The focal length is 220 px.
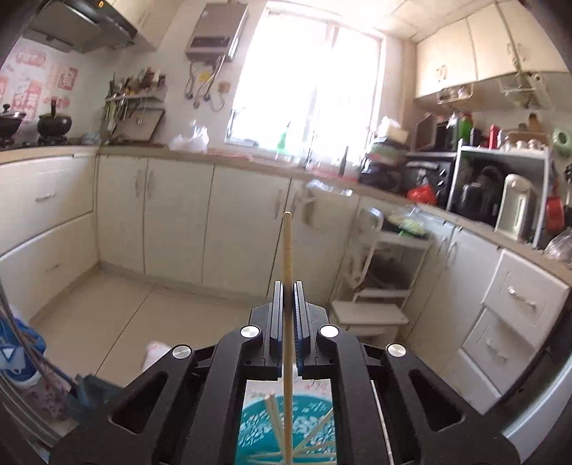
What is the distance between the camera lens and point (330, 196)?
92.0 centimetres

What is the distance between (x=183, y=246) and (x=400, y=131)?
1566 millimetres

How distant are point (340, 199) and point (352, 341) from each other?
0.91m

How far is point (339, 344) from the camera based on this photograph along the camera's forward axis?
0.07 m

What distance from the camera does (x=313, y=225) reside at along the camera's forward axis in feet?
3.26

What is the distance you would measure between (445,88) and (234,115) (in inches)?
60.81

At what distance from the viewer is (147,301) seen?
38.96 inches

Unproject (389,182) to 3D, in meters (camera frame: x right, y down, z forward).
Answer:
(0.726, -0.345, 1.372)

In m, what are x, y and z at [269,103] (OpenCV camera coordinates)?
(-0.115, -0.944, 1.410)

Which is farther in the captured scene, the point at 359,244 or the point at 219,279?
the point at 219,279

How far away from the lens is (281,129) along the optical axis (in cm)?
147.8

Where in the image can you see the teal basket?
(309, 411)

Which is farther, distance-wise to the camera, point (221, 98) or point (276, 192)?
point (221, 98)

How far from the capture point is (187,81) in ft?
4.05

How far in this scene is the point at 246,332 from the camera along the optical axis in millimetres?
74

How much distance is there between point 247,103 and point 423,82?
4.667 feet

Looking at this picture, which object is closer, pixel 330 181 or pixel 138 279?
pixel 330 181

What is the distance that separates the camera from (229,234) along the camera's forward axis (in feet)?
3.54
